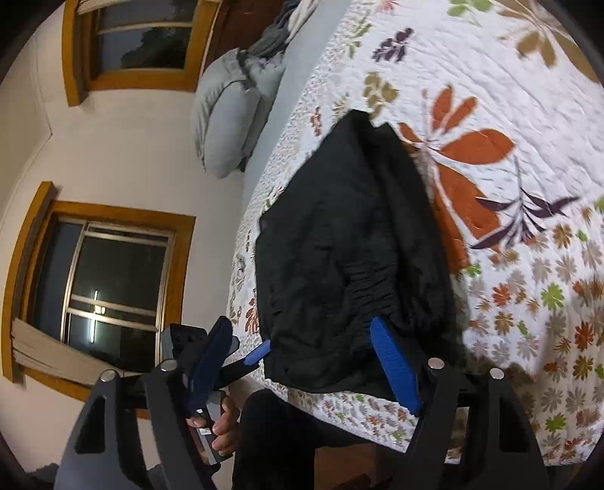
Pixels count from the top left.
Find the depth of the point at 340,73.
341 mm

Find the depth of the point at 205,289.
1679 mm

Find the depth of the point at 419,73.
149 mm

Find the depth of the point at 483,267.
107 mm

